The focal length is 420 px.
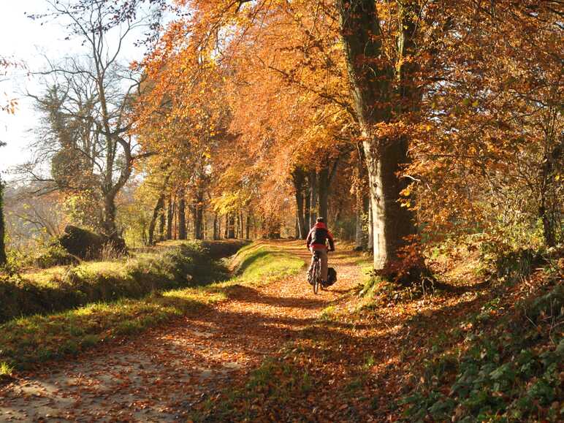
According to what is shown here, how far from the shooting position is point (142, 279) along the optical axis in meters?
15.2

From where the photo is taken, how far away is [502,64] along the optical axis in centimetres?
643

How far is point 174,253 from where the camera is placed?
70.7 ft

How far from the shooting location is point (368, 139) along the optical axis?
8188 millimetres

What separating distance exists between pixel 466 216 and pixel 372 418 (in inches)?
148

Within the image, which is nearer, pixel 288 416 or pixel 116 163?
pixel 288 416

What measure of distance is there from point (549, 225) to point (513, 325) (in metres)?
2.85

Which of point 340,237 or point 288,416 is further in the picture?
point 340,237

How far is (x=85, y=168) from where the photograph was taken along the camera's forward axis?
80.4ft

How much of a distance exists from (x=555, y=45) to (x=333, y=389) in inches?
238

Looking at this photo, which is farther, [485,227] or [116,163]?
[116,163]

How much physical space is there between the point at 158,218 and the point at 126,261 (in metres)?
24.5

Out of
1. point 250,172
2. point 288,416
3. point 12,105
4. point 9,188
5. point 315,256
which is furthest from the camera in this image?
point 9,188

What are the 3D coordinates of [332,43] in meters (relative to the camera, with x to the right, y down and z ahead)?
(1.40, -4.65, 11.52)

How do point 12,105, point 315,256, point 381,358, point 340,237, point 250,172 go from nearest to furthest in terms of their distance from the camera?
point 381,358, point 12,105, point 315,256, point 250,172, point 340,237

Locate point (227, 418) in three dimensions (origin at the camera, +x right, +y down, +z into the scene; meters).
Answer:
(-0.65, 2.45, 4.94)

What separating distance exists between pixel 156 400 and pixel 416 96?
6.14 m

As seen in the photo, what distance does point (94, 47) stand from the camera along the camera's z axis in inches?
876

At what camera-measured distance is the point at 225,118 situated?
21.9m

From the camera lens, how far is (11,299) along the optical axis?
33.4 feet

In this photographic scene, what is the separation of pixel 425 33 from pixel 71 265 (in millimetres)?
11828

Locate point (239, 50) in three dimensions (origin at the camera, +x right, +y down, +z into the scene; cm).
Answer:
(-122, -465, 1205)

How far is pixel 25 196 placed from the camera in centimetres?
2438
